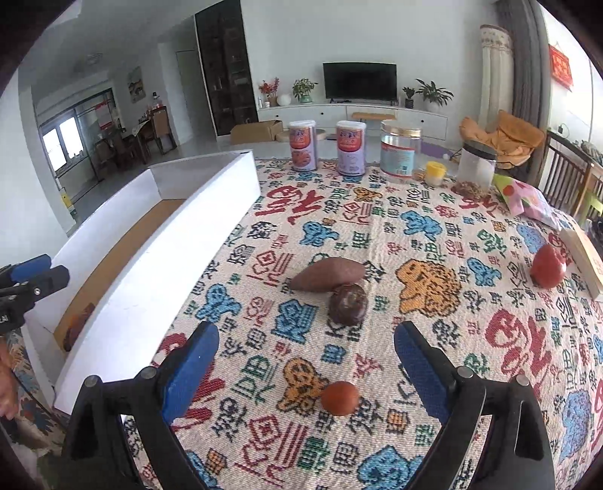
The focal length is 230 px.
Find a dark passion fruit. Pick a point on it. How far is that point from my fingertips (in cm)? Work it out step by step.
Where the fingertips would meet: at (306, 323), depth ≈ 12.9 cm
Dark passion fruit: at (348, 304), depth ≈ 23.3 cm
Forward = object depth - fingertip depth = 23.3 - 12.9 = 10.4 cm
Right of the fingertips ≈ 4.3 cm
Down from the fingertips ≈ 1.0 cm
Total distance = sqrt(forward^2 + right^2 + down^2) = sqrt(10.4^2 + 4.3^2 + 1.0^2) = 11.3 cm
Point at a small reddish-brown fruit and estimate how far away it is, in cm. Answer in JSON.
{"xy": [340, 398], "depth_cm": 16.3}
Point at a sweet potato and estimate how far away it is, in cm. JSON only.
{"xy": [327, 279], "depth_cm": 25.3}
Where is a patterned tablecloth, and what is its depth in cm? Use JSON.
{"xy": [433, 241], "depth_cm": 31.8}
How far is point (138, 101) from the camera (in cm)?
293.0
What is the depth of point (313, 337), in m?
0.233
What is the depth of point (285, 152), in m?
2.222
